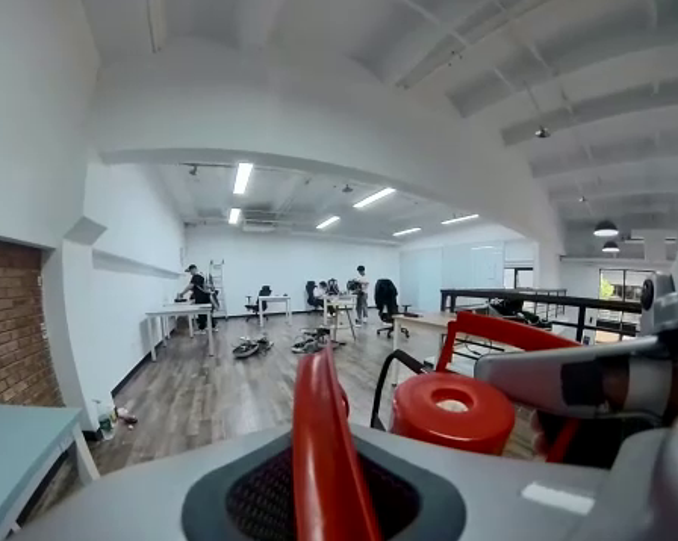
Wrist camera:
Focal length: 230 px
camera to the spot at pixel (253, 325) distance pls
Write numbers in words.
=> five hundred thirty-nine centimetres
Camera-to-spot at pixel (265, 189) range? Write numbers in words.
=> five hundred eleven centimetres
Does the spot at pixel (173, 435) lie farther from the camera than the spot at pixel (485, 133)?
=> no
In terms of distance from the camera, does the spot at pixel (248, 342) exceed the spot at pixel (292, 185)?
=> no
Report the depth value at the spot at pixel (264, 254). Write numbers in words.
=> six hundred thirty-seven centimetres
